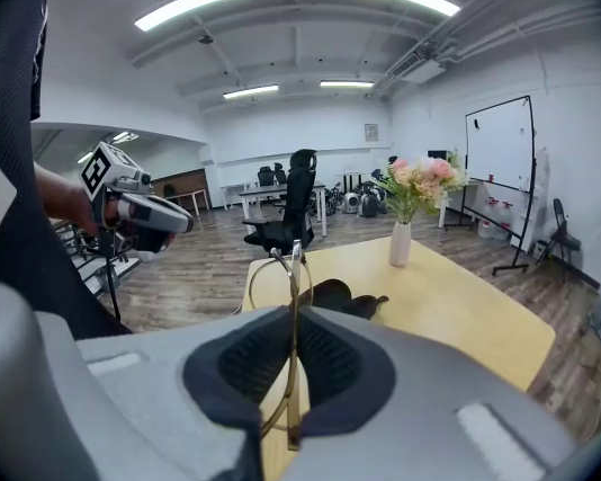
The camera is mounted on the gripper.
Need depth of the case located at 339,299 from the camera. Roughly is fine. Write numbers in words.

Thirty-six centimetres.

Find the depth of the point at 266,128. Roughly is fine. Write numbers in words.

Four hundred thirty-two centimetres.

How far from the camera would you say the point at 184,153 is? Roughly is fine. Write numbers in words.

Four hundred forty-eight centimetres.

Can you see whether the point at 239,310 or the point at 225,235 is farther from the camera?

The point at 225,235.

Of the two, the point at 338,197 and the point at 375,207, which one is farther back?

The point at 338,197.

How much distance separates the camera from the point at 239,215? Roughly is fine. Write numbers in words.

Four hundred twelve centimetres.

So how far is the point at 375,207 from the case located at 339,299? Roughly is fine. Write numbers in words.

Three hundred twenty-two centimetres.

